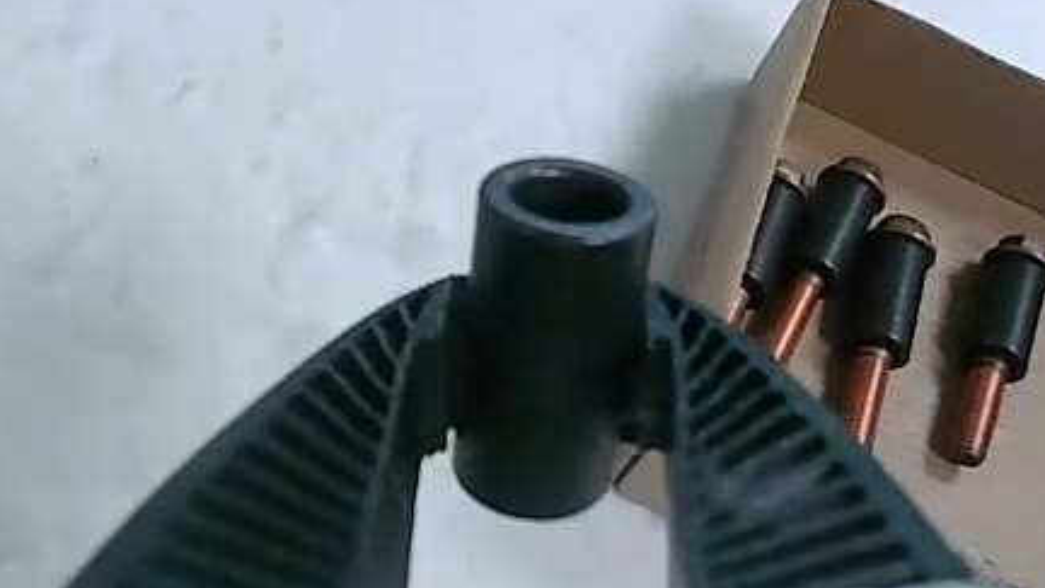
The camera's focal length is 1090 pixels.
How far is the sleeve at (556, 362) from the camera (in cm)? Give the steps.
Real size ≈ 4.3 cm
Endpoints: (556, 158), (556, 519)
Size in the image = 519 - 158 = 361 px
Distance = focal length * real size / size in the image = 1090 * 4.3 / 361 = 13.0 cm
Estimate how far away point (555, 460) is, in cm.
12.8
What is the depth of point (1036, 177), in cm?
33.6
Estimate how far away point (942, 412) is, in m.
0.295
